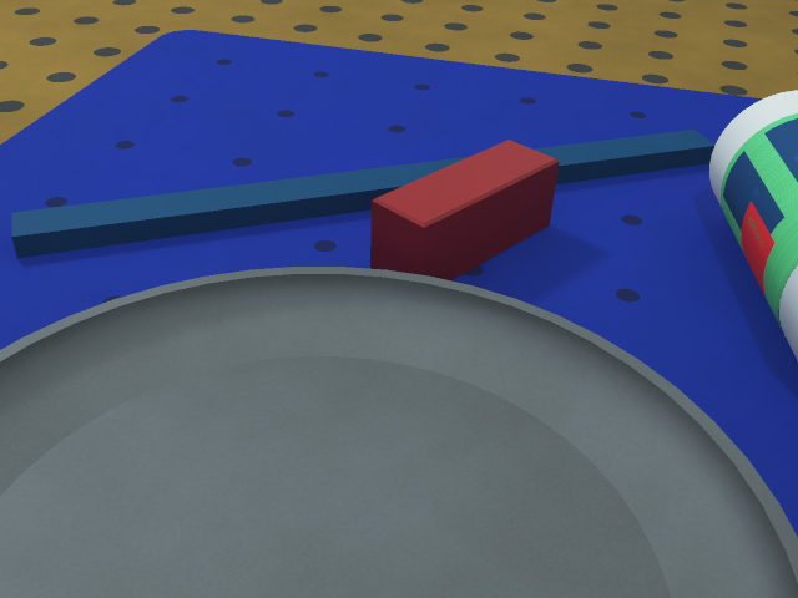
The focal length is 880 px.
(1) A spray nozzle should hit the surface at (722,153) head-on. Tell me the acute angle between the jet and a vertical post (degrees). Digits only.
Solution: 79
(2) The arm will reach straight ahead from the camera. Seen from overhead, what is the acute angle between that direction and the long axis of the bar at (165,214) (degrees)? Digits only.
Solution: 69
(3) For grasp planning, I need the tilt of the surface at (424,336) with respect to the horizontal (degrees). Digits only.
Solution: 24
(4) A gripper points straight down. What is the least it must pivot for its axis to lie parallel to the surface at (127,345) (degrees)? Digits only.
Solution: 60
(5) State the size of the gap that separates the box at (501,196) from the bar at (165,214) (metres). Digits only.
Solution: 0.008
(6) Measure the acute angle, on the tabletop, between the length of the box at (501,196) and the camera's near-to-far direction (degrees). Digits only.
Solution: 43
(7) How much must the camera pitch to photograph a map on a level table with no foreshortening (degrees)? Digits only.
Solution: 55
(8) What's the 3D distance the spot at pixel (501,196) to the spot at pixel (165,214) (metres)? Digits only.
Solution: 0.097
